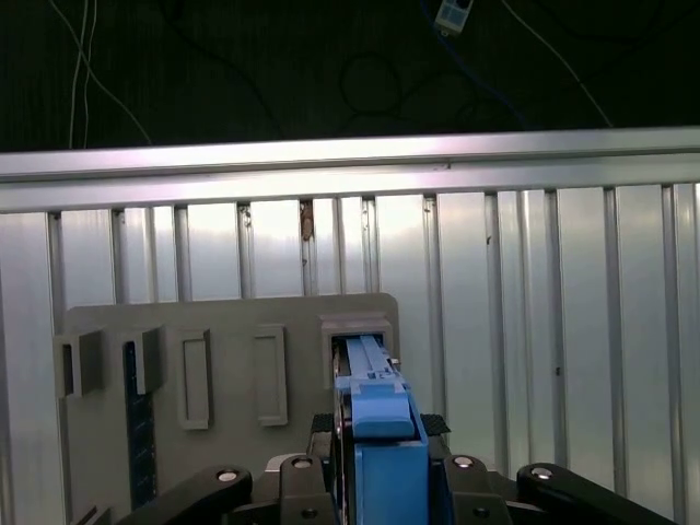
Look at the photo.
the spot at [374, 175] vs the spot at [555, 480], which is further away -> The spot at [374, 175].
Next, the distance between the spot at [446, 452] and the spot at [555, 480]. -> 3.0 centimetres.
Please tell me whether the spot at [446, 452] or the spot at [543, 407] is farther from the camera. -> The spot at [543, 407].
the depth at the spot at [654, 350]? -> 28.6 centimetres.
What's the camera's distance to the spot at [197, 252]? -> 27.6 centimetres.
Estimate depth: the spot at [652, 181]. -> 28.4 centimetres.
